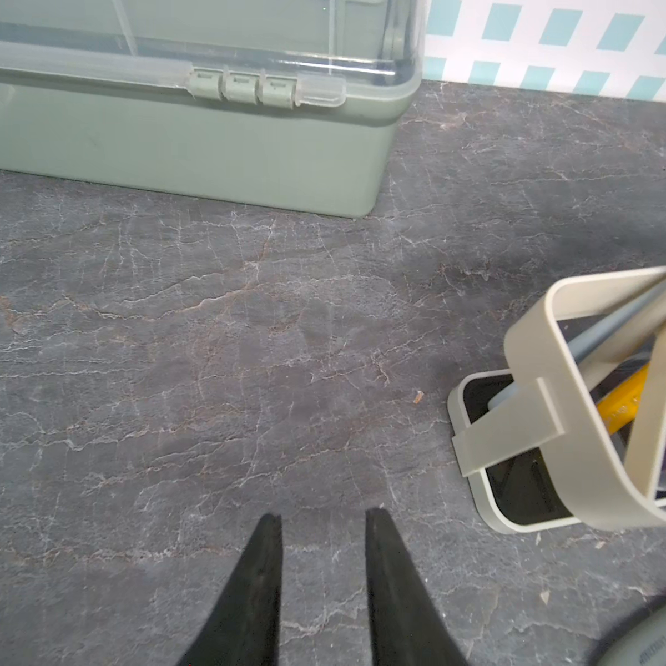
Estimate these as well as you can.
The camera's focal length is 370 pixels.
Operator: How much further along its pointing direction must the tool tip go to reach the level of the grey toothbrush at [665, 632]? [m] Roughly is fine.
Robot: About 0.03 m
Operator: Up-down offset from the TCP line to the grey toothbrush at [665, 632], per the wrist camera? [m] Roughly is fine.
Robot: 0.12 m down
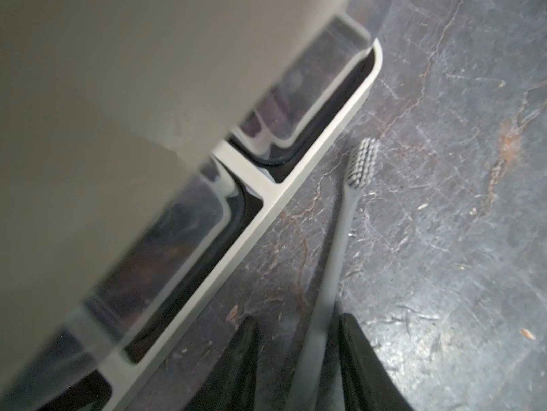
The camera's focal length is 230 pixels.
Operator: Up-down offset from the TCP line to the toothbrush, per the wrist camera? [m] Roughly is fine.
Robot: 0.02 m down
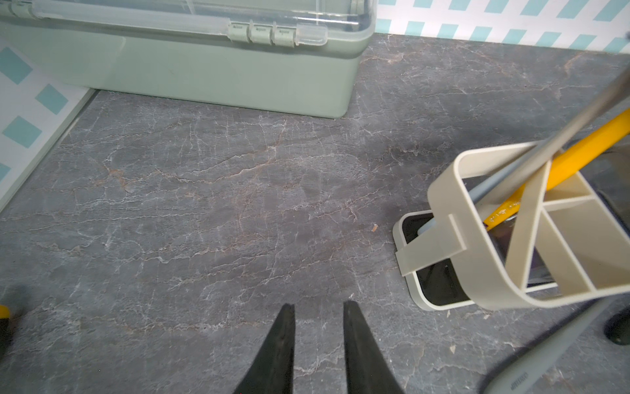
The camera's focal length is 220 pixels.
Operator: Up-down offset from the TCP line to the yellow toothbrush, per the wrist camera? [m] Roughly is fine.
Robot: 0.04 m up
